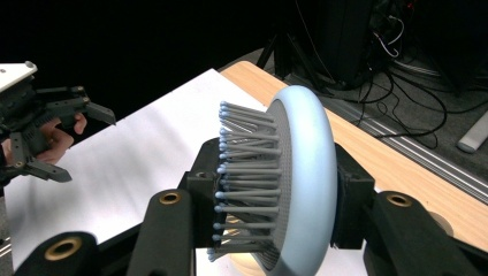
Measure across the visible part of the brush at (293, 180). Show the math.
True size ~ 3.6 cm
Edges: (217, 174), (336, 184)
Size in the image = sqrt((336 - 217)**2 + (184 - 174)**2) = 119 px
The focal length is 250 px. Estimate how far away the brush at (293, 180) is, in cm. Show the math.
Distance = focal length * true size / size in the image = 250 * 3.6 / 119 = 7.6 cm
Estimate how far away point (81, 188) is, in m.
0.463
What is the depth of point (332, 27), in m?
1.308
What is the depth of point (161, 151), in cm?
49.2
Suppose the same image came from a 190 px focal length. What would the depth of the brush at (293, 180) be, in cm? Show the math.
Distance = focal length * true size / size in the image = 190 * 3.6 / 119 = 5.7 cm
